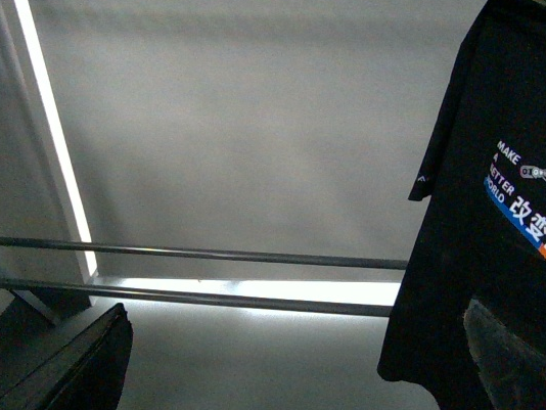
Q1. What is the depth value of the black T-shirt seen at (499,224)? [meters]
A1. Roughly 0.579m.

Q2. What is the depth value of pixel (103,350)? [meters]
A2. Roughly 0.082m.

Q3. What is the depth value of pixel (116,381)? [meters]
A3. Roughly 0.088m.

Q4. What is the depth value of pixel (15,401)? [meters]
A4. Roughly 0.065m.

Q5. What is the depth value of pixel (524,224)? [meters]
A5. Roughly 0.538m.

